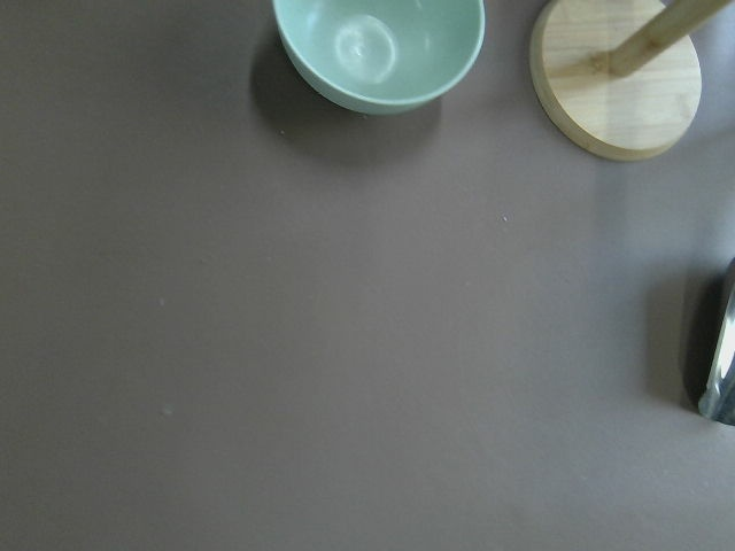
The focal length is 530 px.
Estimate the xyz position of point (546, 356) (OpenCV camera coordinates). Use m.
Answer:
(0.125, 0.058, 0.375)

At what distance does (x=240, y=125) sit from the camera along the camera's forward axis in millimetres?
352

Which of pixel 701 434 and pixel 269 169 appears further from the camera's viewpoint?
pixel 701 434

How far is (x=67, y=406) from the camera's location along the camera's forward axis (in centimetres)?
30.5

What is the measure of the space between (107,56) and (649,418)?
0.45m

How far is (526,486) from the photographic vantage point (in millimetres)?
358

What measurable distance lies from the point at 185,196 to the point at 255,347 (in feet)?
0.35

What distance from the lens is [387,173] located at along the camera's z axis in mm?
369

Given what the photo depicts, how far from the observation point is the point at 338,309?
0.35m

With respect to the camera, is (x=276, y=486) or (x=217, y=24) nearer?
(x=276, y=486)

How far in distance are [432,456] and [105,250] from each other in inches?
9.56

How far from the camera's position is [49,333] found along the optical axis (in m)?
0.31

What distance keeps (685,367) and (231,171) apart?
1.176 ft

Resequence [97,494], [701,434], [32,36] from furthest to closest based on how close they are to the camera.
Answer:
[701,434] → [32,36] → [97,494]

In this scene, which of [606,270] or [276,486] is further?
[606,270]

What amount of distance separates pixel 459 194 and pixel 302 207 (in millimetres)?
113

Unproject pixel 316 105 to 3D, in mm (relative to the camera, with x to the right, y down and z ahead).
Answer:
(-36, -116, 365)

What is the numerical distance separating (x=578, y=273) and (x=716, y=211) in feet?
0.46

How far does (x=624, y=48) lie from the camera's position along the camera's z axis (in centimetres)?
39.5

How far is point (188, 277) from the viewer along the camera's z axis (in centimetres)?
33.0

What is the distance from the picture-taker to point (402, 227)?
0.37 meters

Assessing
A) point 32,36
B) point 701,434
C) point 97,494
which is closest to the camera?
point 97,494

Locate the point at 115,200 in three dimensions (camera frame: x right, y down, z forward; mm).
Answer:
(-156, -45, 327)
